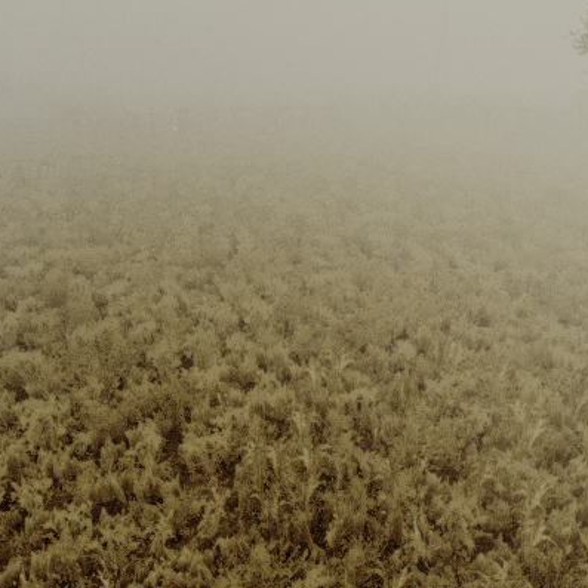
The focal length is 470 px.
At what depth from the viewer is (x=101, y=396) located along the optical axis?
7.13 metres

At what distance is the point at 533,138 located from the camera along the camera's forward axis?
86.3 ft

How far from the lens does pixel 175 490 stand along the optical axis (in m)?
5.76

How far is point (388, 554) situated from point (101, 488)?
326 cm

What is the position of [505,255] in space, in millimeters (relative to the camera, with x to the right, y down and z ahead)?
(5045, -980, 11703)

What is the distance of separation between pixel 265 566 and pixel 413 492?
155 centimetres

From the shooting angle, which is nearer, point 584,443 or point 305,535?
point 305,535

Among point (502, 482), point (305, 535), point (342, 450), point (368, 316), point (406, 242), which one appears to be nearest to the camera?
point (305, 535)

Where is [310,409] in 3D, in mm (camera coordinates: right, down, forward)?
(207, 1580, 6841)

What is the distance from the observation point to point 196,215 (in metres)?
14.6

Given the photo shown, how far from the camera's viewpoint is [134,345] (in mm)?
7861

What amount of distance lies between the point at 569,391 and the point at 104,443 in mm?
6372

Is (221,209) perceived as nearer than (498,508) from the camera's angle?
No

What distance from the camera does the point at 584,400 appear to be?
685 cm

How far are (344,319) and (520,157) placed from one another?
18.0m

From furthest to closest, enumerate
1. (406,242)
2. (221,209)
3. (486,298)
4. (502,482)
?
(221,209) → (406,242) → (486,298) → (502,482)

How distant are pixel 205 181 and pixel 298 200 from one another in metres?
5.11

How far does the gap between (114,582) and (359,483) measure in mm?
2641

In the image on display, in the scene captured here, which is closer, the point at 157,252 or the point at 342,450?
the point at 342,450

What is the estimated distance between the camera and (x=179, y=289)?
976cm

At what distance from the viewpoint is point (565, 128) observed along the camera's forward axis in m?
29.3

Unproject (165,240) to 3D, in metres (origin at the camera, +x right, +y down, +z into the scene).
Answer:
(-3.45, -1.45, 12.33)

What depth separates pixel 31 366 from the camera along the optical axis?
7339 mm
